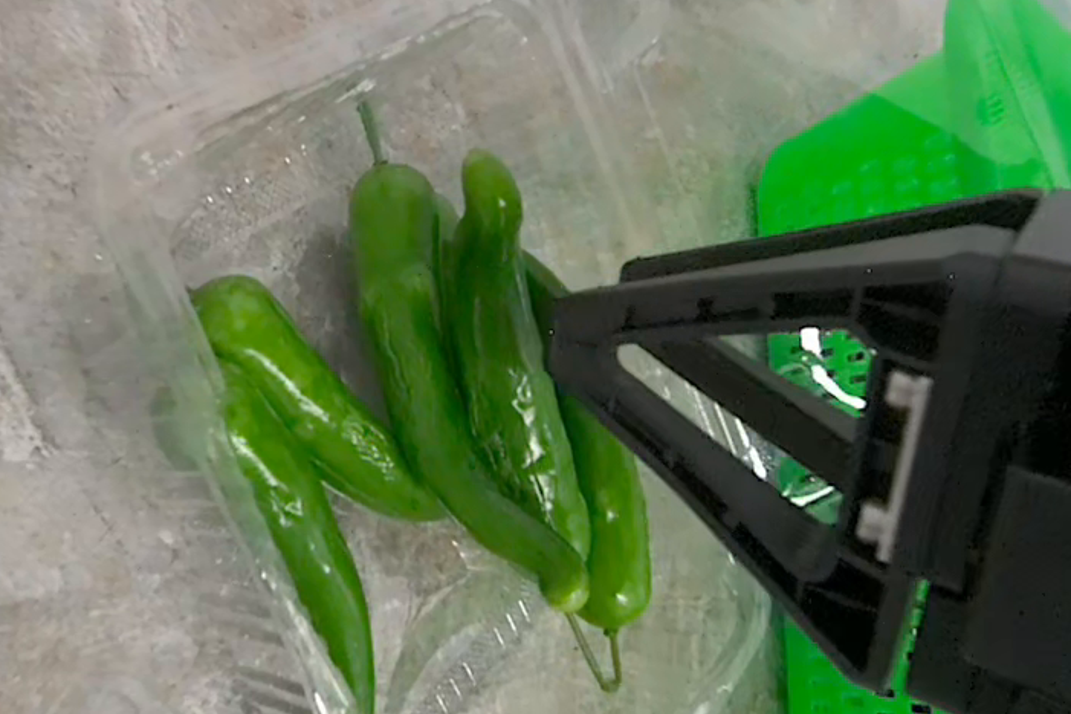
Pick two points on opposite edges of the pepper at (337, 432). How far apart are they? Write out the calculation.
Actual size: about 6.7 cm
Edge pixels: (208, 281), (413, 521)
Apparent size = sqrt((413 - 208)^2 + (521 - 281)^2) = 316 px
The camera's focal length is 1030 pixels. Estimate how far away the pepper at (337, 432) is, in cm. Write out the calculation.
Distance = focal length * actual size / apparent size = 1030 * 6.7 / 316 = 21.8 cm
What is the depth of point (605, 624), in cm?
25.1
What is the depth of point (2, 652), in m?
0.190
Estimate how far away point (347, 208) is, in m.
0.265
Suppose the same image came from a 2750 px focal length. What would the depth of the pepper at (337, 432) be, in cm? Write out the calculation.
Distance = focal length * actual size / apparent size = 2750 * 6.7 / 316 = 58.3 cm
